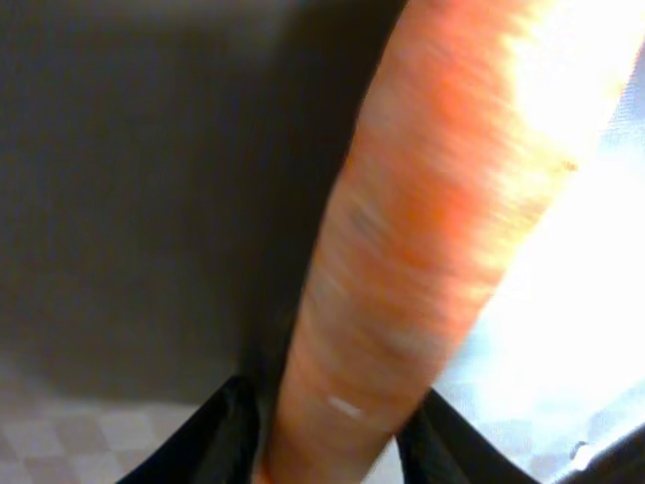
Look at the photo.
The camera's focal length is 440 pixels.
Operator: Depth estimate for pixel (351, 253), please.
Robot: I'd estimate 2.6 in.
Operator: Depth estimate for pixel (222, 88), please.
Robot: I'd estimate 2.9 in.
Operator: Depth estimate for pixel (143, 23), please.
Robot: I'd estimate 2.7 in.
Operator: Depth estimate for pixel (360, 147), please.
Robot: I'd estimate 2.5 in.
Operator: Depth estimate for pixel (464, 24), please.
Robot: I'd estimate 2.0 in.
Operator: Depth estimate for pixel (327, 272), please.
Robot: I'd estimate 2.7 in.
